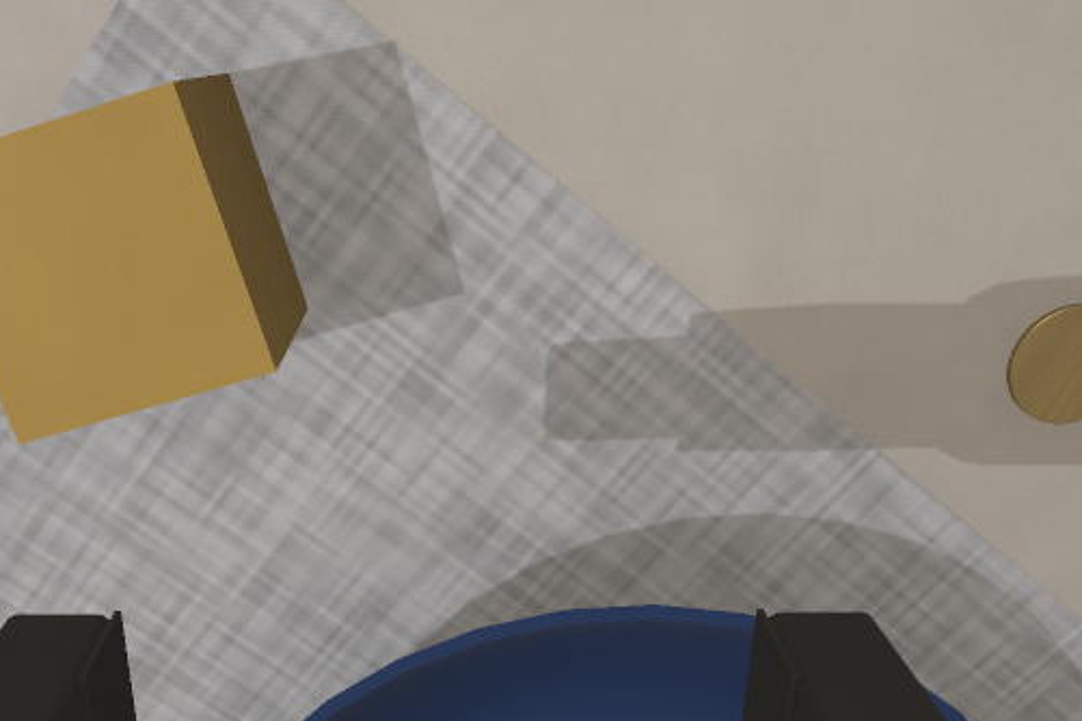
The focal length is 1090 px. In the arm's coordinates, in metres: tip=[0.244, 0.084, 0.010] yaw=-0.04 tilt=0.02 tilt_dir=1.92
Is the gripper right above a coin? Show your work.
Coin: pixel (1067, 363)
Where the gripper would land: (440, 413)
Offset right in the picture ≈ 0.124 m
Offset up in the picture ≈ 0.010 m
Picture right, in the arm's axes = (cos(yaw), sin(yaw)) = (cos(-0.04), sin(-0.04)) = (0.999, -0.040)
Picture up, in the arm's axes = (-sin(yaw), cos(yaw)) = (0.040, 0.999)
Move = offset right × picture right + offset up × picture up = 0.124 × (0.999, -0.040) + 0.010 × (0.040, 0.999) = (0.124, 0.005) m
Target = tip + move = (0.244, 0.084) + (0.124, 0.005) = (0.368, 0.089) m
Length of the move = √(0.124² + 0.005²) = 0.124 m
Lined up (within 0.02 m)? 0.124 ≥ 0.02, so no
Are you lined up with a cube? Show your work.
Cube: pixel (113, 255)
Where the gripper would land: (440, 413)
Offset right in the picture ≈ -0.050 m
Offset up in the picture ≈ 0.040 m
Picture right, in the arm's axes = (cos(yaw), sin(yaw)) = (cos(-0.04), sin(-0.04)) = (0.999, -0.040)
Picture up, in the arm's axes = (-sin(yaw), cos(yaw)) = (0.040, 0.999)
Move = offset right × picture right + offset up × picture up = -0.050 × (0.999, -0.040) + 0.040 × (0.040, 0.999) = (-0.048, 0.042) m
Target = tip + move = (0.244, 0.084) + (-0.048, 0.042) = (0.196, 0.126) m
Length of the move = √((-0.048)² + 0.042²) = 0.064 m
Lined up (within 0.02 m)? 0.064 ≥ 0.02, so no
